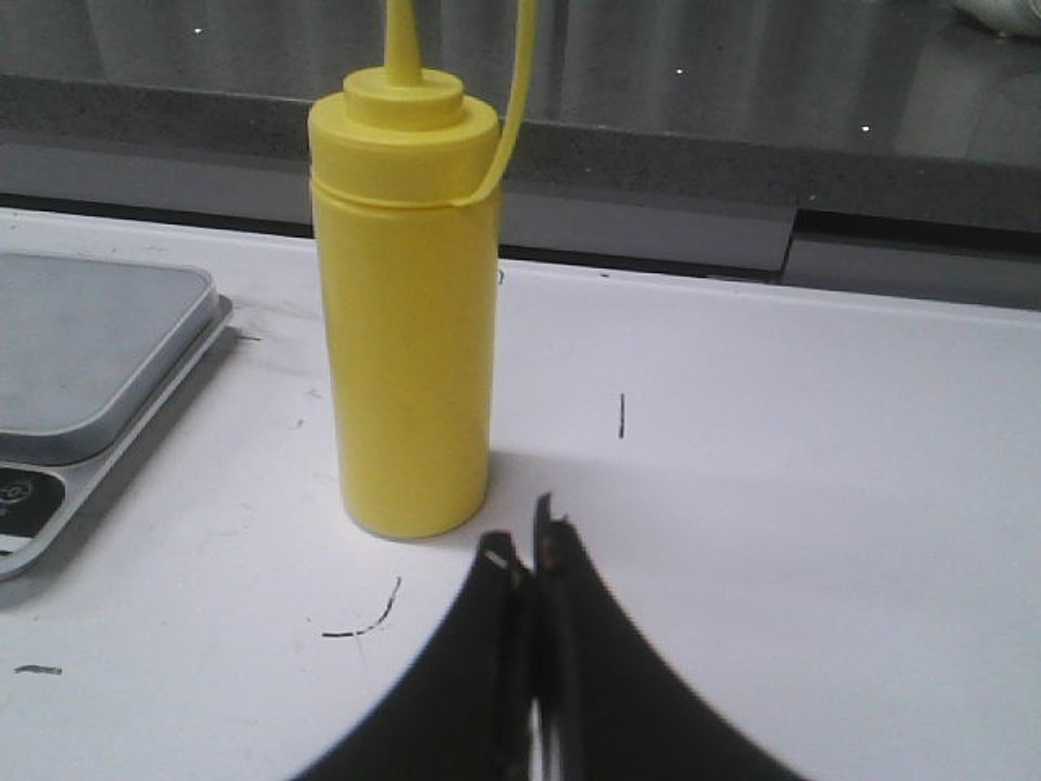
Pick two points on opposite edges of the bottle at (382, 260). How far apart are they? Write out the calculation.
True size ≈ 5.9 cm
Opposite edges: (320, 254), (496, 273)
Apparent size = √((496 - 320)² + (273 - 254)²) = 177 px
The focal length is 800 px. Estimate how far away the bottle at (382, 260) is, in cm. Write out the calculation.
Depth = focal length · true size / apparent size = 800 · 5.9 / 177 = 26.7 cm
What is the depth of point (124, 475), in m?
0.345
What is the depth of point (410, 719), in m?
0.070
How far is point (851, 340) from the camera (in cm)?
47.7
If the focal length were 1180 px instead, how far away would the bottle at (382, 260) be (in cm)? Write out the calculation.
Depth = focal length · true size / apparent size = 1180 · 5.9 / 177 = 39.3 cm
